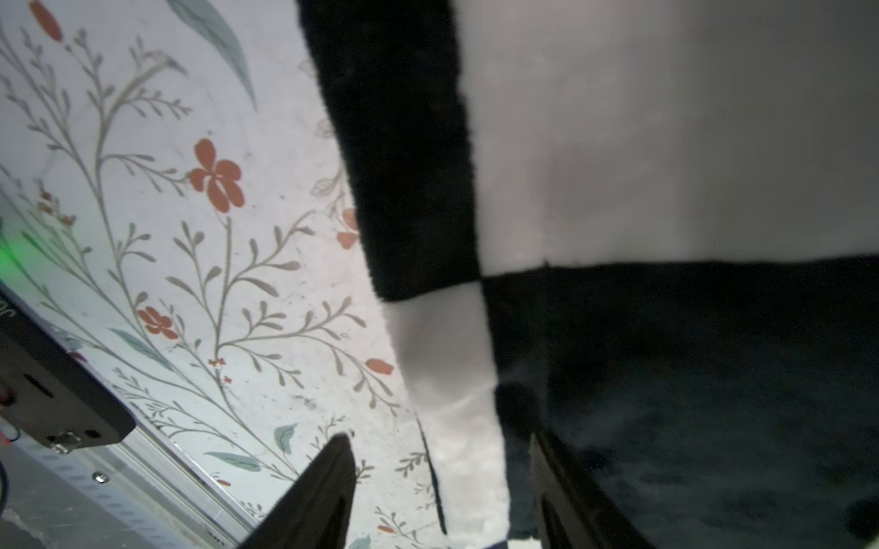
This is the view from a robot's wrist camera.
For the fingers to line up with the cloth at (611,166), the hand should shift 0.042 meters to the right.
From the viewpoint of this photo, the cloth is 0.075 meters away.
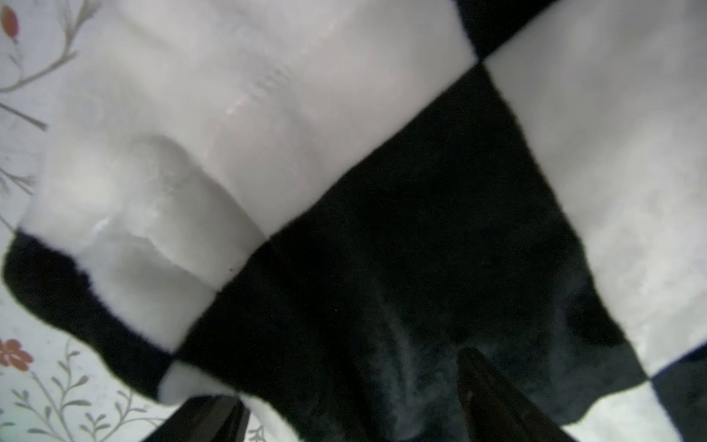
For the fingers to line up with the cloth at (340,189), the hand should shift 0.005 meters to the left.
From the viewpoint of this photo, the cloth is 0.088 meters away.
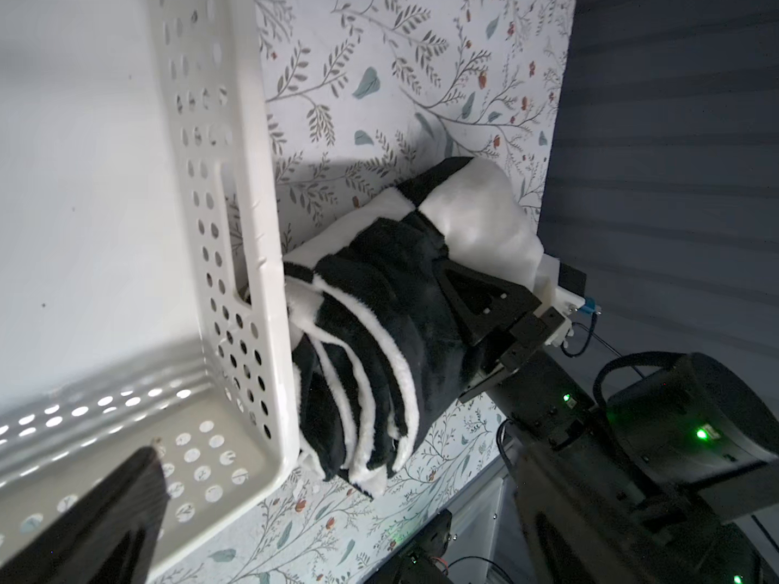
For the fingers to line up with the white basket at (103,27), the hand should shift 0.112 meters to the left.
From the viewpoint of this photo, the white basket is 0.176 meters away.
